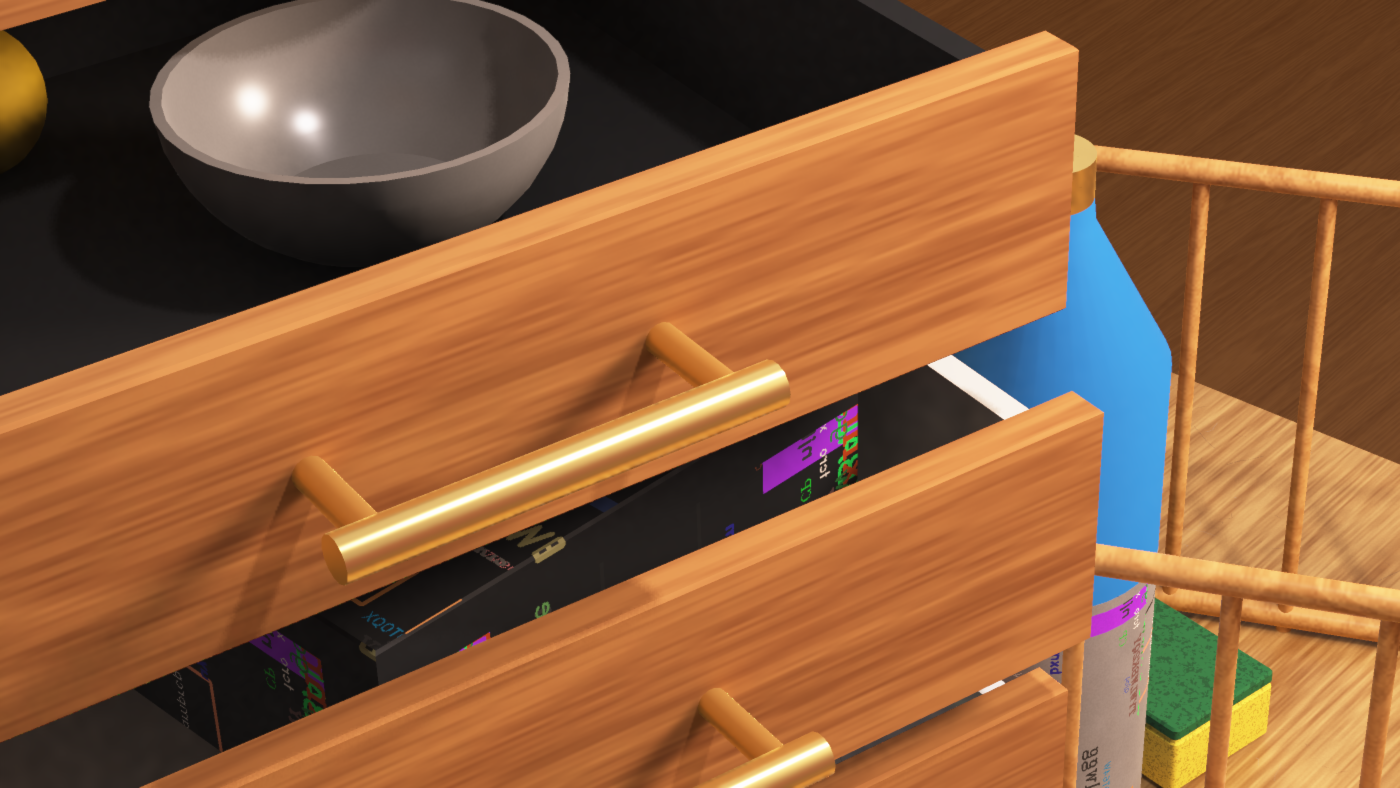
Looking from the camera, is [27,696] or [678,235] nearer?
[27,696]

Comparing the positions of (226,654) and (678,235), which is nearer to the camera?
(678,235)

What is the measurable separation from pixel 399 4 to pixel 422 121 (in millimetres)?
32

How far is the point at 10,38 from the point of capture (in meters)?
0.766

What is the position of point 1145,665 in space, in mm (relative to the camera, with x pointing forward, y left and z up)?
(1039, -160, -98)

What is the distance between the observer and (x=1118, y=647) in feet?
3.323

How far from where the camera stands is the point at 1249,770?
115.6 centimetres

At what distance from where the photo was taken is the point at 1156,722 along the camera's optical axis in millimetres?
1132

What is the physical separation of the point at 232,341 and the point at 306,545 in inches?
2.13

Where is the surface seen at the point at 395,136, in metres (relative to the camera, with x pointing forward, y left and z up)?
(0.777, 0.082, 0.069)

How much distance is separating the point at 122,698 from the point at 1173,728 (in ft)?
1.685

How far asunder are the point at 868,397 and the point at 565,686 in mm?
171

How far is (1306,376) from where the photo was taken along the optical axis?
1.157m

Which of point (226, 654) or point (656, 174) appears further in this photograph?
point (226, 654)

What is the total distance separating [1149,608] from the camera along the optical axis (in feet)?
3.360

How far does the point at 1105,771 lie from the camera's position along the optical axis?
1043 mm

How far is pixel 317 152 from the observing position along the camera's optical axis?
773mm
